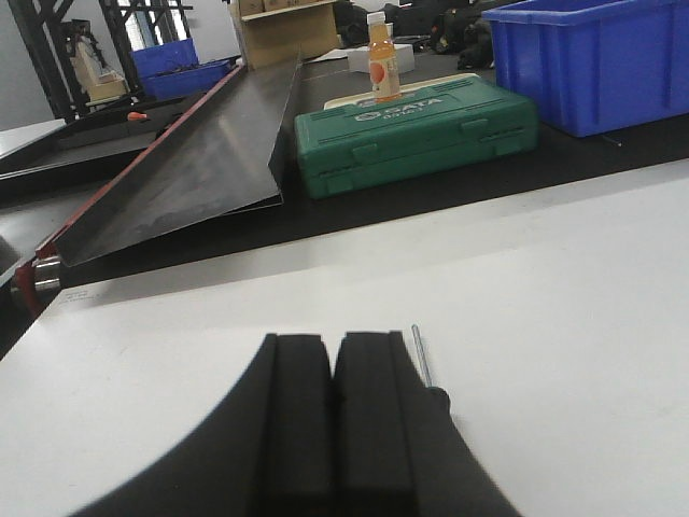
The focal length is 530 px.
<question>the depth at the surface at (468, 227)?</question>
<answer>682 millimeters or so.</answer>
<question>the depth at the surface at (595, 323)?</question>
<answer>461 millimeters or so.</answer>
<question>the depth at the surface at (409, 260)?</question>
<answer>637 millimeters or so.</answer>
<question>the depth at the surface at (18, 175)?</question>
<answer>1631 millimeters or so.</answer>
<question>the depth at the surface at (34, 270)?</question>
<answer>804 millimeters or so.</answer>
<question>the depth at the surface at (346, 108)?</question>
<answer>955 millimeters or so.</answer>
